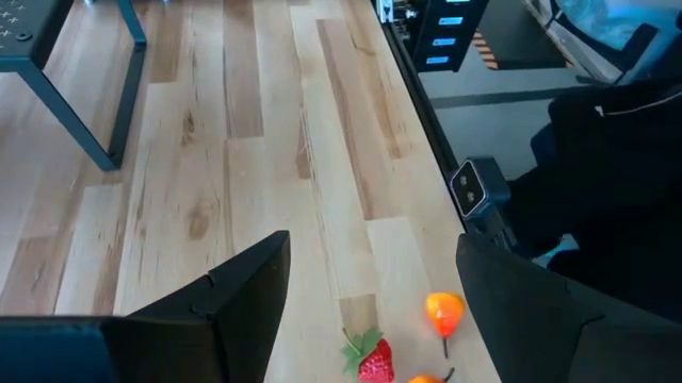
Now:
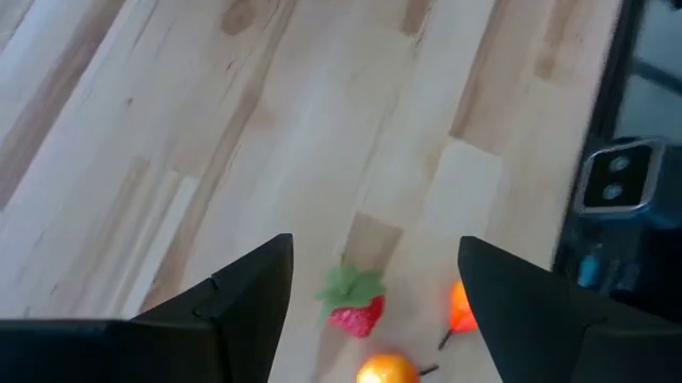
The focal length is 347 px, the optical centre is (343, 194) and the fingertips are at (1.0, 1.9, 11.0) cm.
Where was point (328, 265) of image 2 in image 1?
[339, 344]
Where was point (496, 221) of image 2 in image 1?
[426, 255]
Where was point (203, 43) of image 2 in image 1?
[183, 252]
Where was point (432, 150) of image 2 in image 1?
[360, 235]
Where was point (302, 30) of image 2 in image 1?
[241, 212]
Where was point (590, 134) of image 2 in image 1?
[444, 172]
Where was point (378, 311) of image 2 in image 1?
[387, 351]
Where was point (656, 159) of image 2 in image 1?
[474, 167]
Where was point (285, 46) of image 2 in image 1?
[236, 228]
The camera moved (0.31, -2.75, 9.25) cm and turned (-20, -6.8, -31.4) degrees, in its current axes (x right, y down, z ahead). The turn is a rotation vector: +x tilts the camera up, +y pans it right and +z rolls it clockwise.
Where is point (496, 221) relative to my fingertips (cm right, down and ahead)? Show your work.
Match in image 1: (426, 255)
Lens distortion: small
Corrected for the turn = (426, 255) rotated by (20, 6.8, 31.4) degrees = (455, 185)
Shift in x = 455 - 496 = -41 px
Pixels from centre = 455 - 343 = 112 px
Depth = (focal length · move right - pixels from centre · move ahead) / shift = (347 · 0.31 - 112 · 9.25) / (-41) = (107.57 - 1036) / (-41) = -928.43 / (-41) = 22.6 cm
Right of the camera = (x - centre x) · depth / focal length = (496 - 343) · 22.6 / 347 = 10.0 cm
Down from the camera = (y - centre y) · depth / focal length = (221 - 194) · 22.6 / 347 = 1.8 cm
From the fingertips = (right, down, depth) - fingertips = (10.0, 1.8, 22.6) - (1.0, 1.9, 11.0) = (9.0, -0.1, 11.6) cm
Between the fingers? no
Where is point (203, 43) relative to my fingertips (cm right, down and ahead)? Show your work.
Match in image 1: (183, 252)
Lens distortion: small
Corrected for the turn = (183, 252) rotated by (20, 6.8, 31.4) degrees = (249, 54)
Shift in x = 249 - 203 = 46 px
Pixels from centre = 249 - 343 = -94 px
Depth = (focal length · move right - pixels from centre · move ahead) / shift = (347 · 0.31 - (-94) · 9.25) / 46 = (107.57 - (-869.5)) / 46 = 977.07 / 46 = 21.2 cm
Right of the camera ≈ -8.7 cm
Down from the camera ≈ -9.4 cm
From the fingertips = (right, down, depth) - fingertips = (-8.7, -9.4, 21.2) - (1.0, 1.9, 11.0) = (-9.7, -11.3, 10.2) cm
Between the fingers? no
